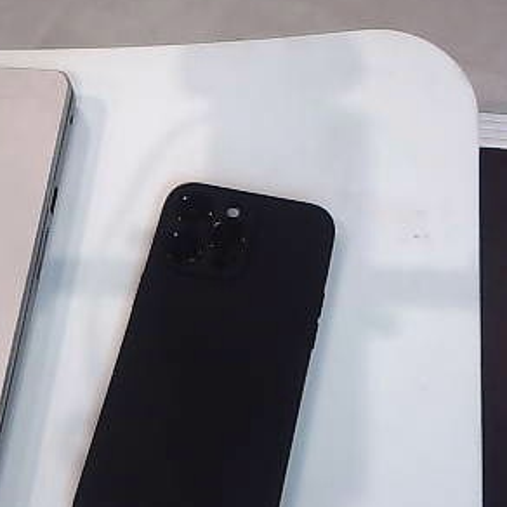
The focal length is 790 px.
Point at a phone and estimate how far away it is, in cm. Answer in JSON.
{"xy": [188, 454], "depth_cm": 31.8}
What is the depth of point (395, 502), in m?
0.312
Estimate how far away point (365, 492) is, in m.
0.314
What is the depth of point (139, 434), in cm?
32.0
